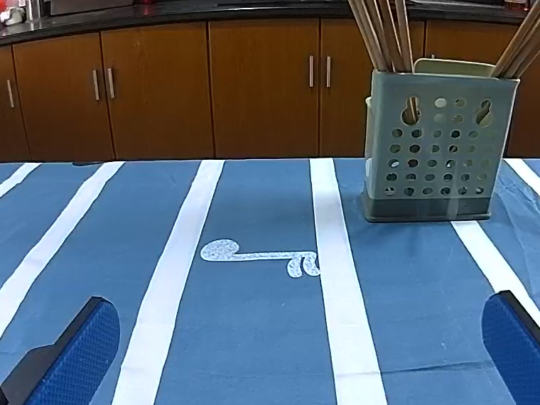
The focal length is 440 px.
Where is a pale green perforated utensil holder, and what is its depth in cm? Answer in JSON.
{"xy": [435, 155], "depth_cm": 37.5}
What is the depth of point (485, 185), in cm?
39.1
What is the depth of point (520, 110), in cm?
159.0
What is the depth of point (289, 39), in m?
1.406
